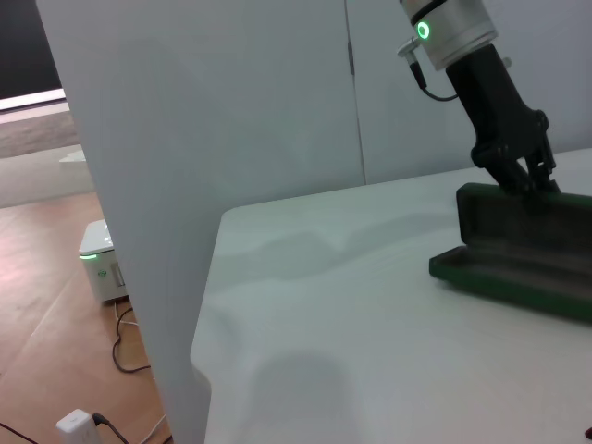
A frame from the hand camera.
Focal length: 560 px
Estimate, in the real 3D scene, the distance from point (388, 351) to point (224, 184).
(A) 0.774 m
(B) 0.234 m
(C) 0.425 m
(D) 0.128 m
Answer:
C
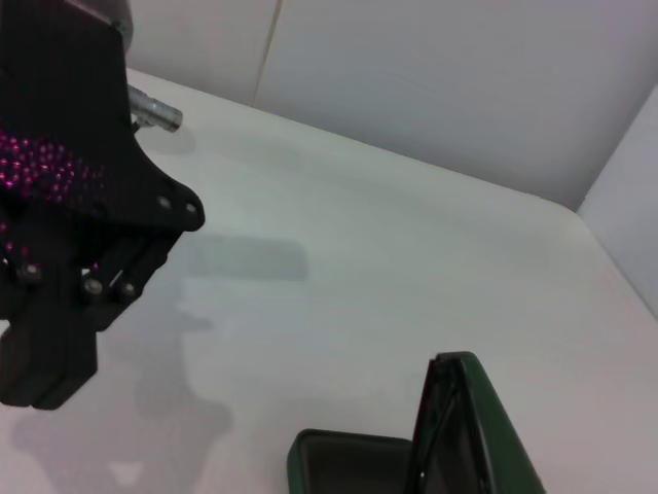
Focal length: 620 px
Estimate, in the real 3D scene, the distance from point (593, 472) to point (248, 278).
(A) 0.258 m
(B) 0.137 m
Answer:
A
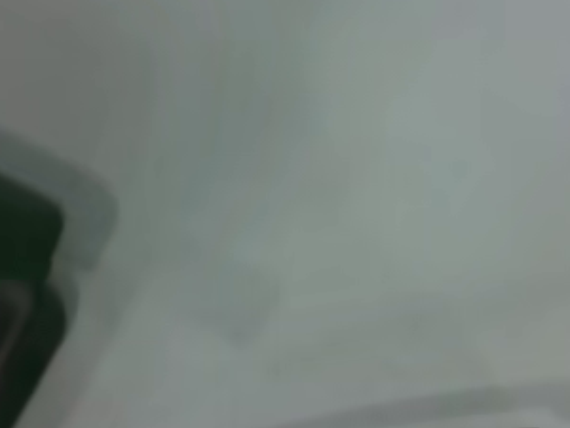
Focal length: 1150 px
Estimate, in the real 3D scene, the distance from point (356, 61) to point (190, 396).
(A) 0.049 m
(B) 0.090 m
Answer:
B
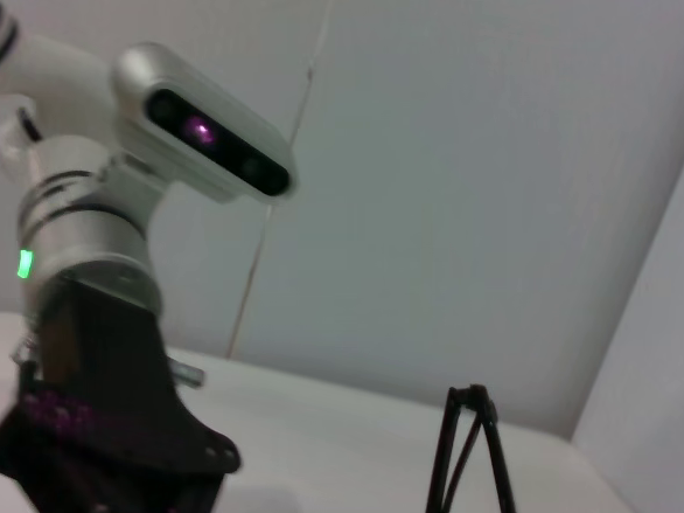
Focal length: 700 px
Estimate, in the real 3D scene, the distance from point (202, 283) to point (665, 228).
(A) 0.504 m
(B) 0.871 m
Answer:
A
